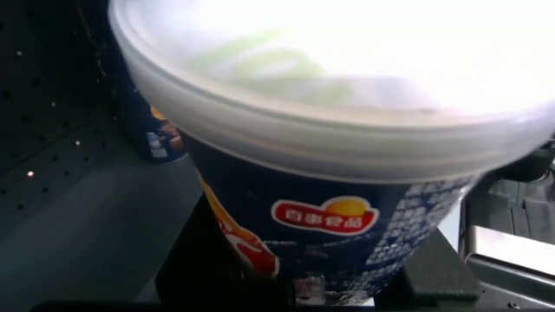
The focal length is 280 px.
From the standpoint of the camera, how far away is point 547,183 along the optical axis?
0.435 metres

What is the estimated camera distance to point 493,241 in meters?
0.381

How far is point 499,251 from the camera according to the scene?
37.2cm

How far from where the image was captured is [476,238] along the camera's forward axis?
0.384 m
